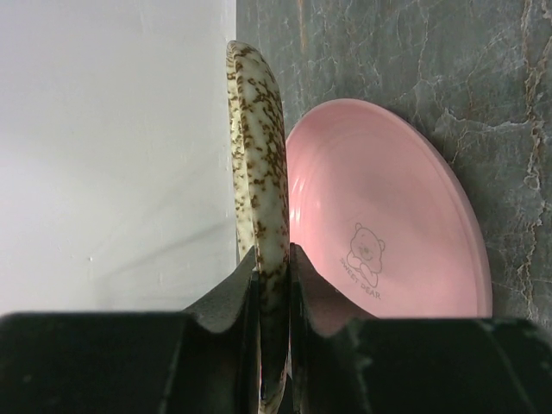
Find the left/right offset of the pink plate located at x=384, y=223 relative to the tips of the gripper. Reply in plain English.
Laterally, the pink plate located at x=384, y=223 lies away from the gripper tips by 65 mm right.
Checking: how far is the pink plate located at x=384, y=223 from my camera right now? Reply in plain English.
The pink plate located at x=384, y=223 has a depth from the camera of 208 mm.
